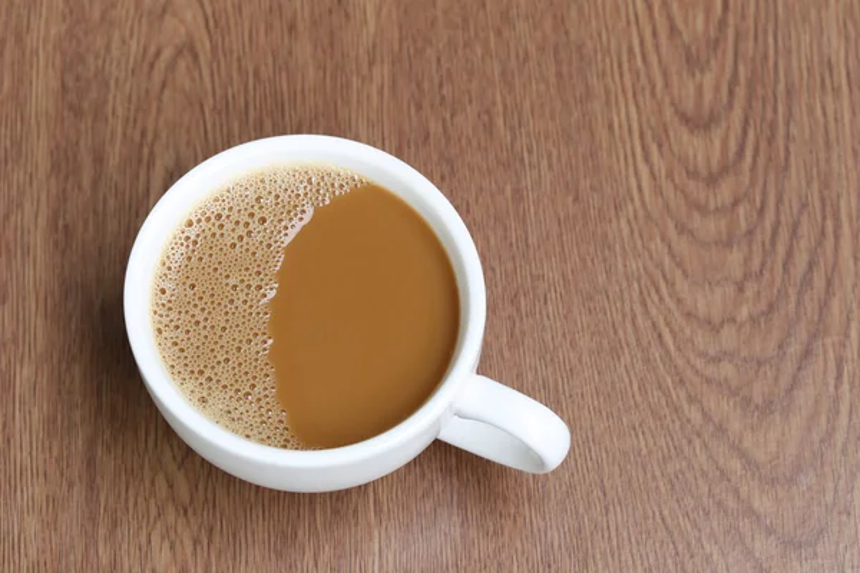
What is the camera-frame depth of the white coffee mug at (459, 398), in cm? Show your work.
Edge pixels: (159, 411), (555, 414)
Physical size parallel to the image plane ≈ 10.1 cm
Size in pixels = √((555 − 159)² + (414 − 411)²) = 396 px
Focal length ≈ 1880 px
Depth = focal length × physical size / size in pixels = 1880 × 10.1 / 396 = 47.9 cm
